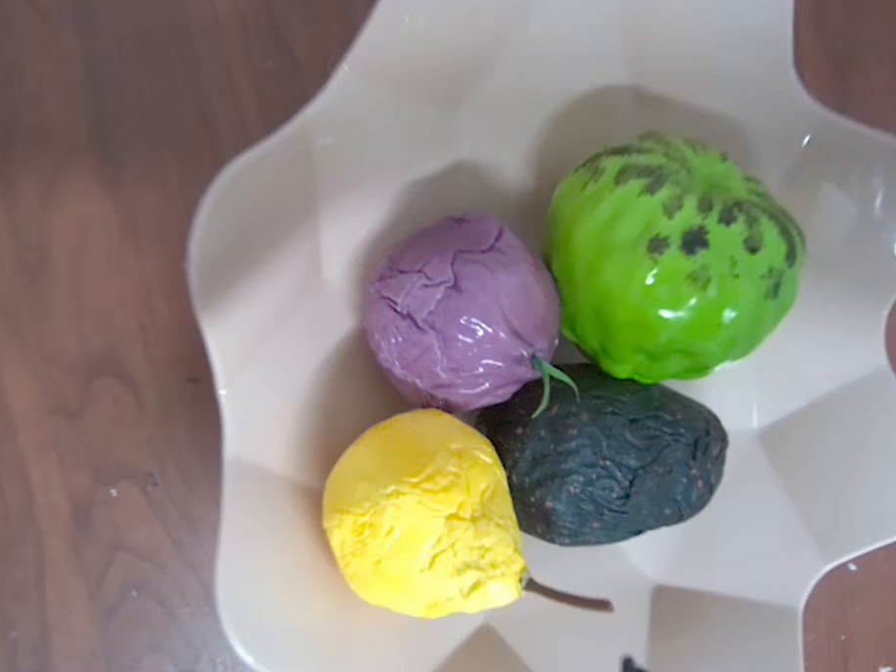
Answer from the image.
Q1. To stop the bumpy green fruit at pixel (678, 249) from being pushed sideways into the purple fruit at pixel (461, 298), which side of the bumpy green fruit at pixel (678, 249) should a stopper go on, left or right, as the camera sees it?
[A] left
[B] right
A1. [A] left

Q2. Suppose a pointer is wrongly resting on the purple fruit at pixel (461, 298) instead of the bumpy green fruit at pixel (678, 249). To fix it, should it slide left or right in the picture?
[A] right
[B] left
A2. [A] right

